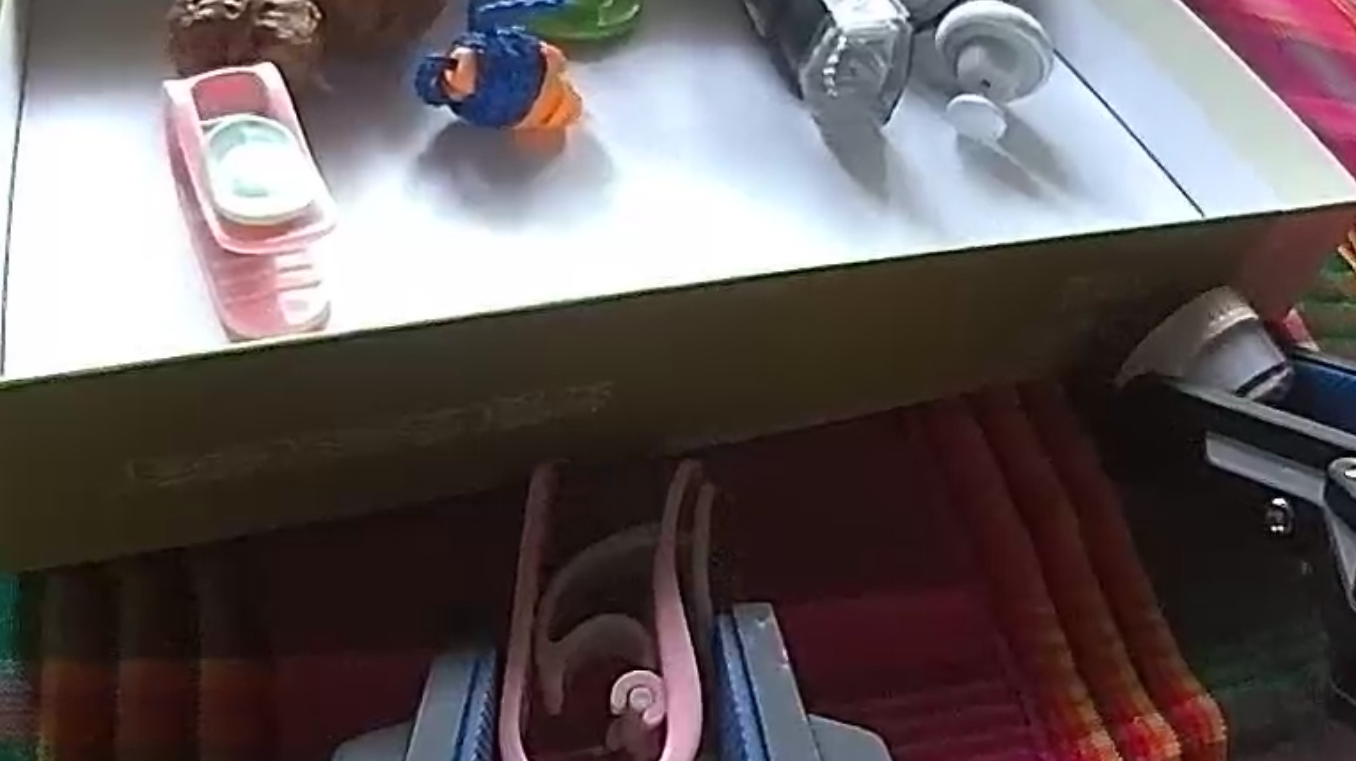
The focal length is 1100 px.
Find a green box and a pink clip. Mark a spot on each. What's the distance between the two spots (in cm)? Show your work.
Green box: at (600, 336), depth ≈ 12.5 cm
Pink clip: at (561, 625), depth ≈ 11.9 cm
Offset in the image plane ≈ 3.2 cm
Depth offset = 12.5 - 11.9 = 0.6 cm
Total distance = √(offset in the image plane² + depth offset²) = √(3.2² + 0.6²) = 3.3 cm
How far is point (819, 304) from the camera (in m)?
0.134
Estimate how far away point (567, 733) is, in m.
0.114
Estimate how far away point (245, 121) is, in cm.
14.9
